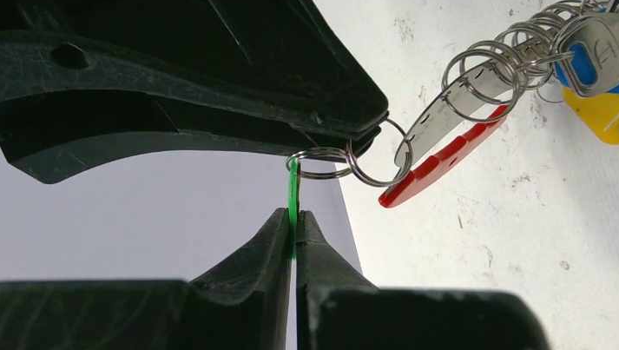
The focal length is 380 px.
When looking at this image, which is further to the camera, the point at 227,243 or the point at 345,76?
the point at 227,243

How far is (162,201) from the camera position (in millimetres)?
660

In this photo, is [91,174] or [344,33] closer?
[344,33]

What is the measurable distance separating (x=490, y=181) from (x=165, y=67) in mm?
269

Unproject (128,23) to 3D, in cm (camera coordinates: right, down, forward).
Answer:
(-4.8, -4.0, 9.9)

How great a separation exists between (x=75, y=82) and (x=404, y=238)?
1.412ft

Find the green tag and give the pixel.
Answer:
(293, 189)

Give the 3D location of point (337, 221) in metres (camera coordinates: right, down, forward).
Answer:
(0.054, 0.089, 0.734)

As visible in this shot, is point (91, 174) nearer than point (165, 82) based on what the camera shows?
No

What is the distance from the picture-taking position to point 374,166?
514 mm

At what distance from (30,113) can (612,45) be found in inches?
8.30

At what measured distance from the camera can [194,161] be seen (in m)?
0.680

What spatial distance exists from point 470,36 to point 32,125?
0.275m

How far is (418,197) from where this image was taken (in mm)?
418

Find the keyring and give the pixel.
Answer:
[409, 155]

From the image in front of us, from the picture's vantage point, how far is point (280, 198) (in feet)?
2.337

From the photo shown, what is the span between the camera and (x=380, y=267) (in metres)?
0.590

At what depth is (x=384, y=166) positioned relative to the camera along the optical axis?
1.592ft

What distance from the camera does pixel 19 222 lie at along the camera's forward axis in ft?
1.945
